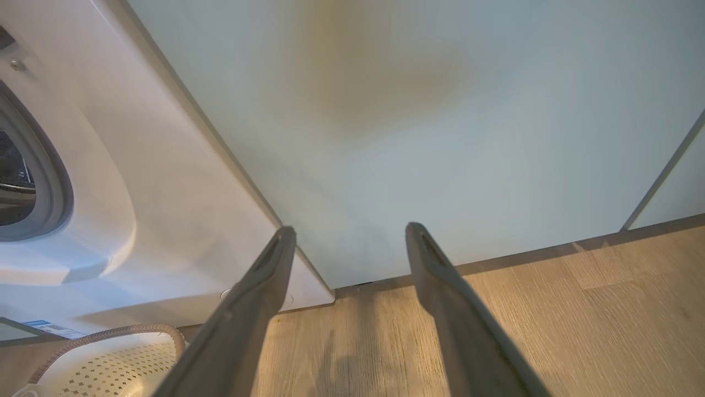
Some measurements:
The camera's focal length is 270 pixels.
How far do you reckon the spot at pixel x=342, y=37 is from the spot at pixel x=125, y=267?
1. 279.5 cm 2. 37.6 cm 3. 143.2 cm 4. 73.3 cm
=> 2. 37.6 cm
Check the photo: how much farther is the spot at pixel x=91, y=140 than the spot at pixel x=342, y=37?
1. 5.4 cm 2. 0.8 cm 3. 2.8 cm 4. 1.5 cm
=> 1. 5.4 cm
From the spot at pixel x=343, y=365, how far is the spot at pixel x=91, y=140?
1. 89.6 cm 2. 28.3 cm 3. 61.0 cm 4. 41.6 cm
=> 4. 41.6 cm
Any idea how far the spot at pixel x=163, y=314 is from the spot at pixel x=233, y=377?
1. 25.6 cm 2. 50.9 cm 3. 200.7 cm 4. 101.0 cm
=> 2. 50.9 cm
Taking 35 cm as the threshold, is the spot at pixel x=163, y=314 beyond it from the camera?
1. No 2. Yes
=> 2. Yes
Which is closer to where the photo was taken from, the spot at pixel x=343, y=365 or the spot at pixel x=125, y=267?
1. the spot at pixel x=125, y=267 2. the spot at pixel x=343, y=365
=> 1. the spot at pixel x=125, y=267
